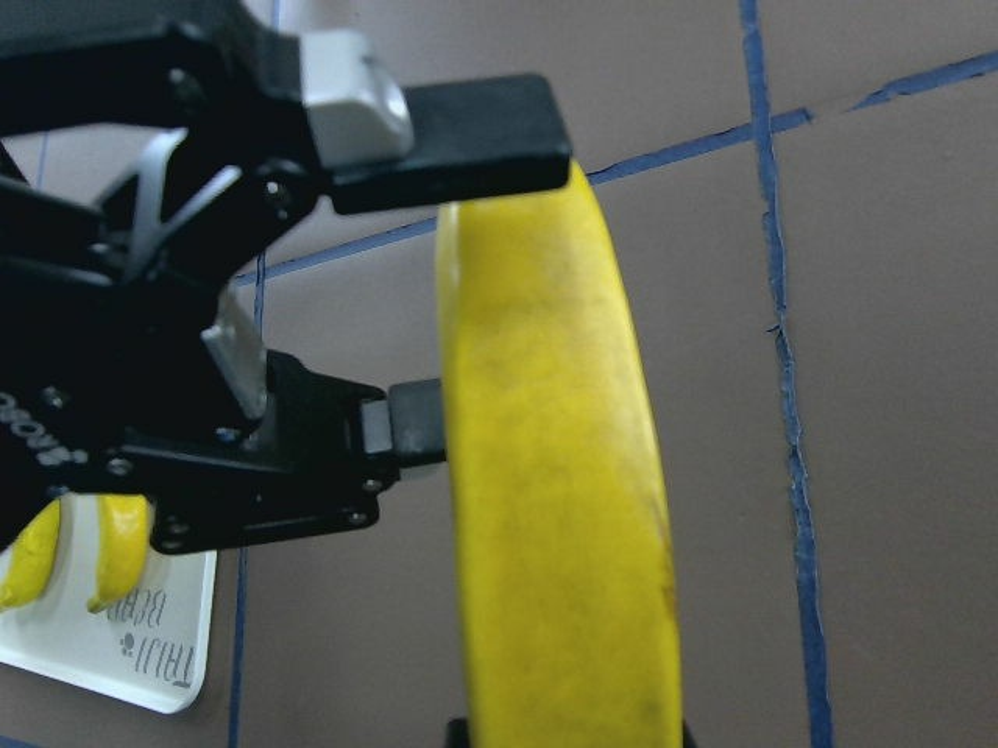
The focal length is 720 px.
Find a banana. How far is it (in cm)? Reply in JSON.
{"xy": [122, 515], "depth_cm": 59.2}
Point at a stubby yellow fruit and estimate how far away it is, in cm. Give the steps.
Pixel: (552, 444)
Edge pixels: (450, 471), (659, 453)
Span in the image = √((659 − 450)² + (471 − 453)²) = 210 px
Actual span ≈ 3.6 cm
Distance from the camera = focal length × actual span ÷ span in the image = 720 × 3.6 ÷ 210 = 12.3 cm
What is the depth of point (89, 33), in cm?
10.3
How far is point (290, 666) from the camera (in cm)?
49.9
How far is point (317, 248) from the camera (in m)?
0.56
